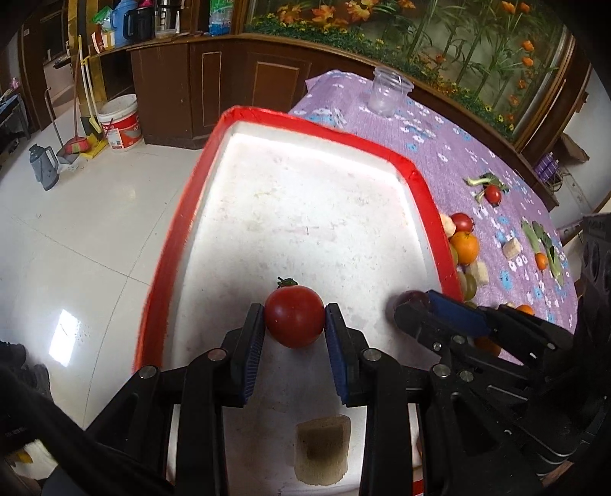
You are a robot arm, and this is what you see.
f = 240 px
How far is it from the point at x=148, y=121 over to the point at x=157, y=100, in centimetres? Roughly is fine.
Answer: about 18 centimetres
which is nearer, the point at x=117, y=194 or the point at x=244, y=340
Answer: the point at x=244, y=340
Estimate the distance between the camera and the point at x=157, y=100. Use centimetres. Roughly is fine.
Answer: about 100 centimetres
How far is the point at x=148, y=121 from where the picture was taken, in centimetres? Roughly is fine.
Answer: about 113 centimetres
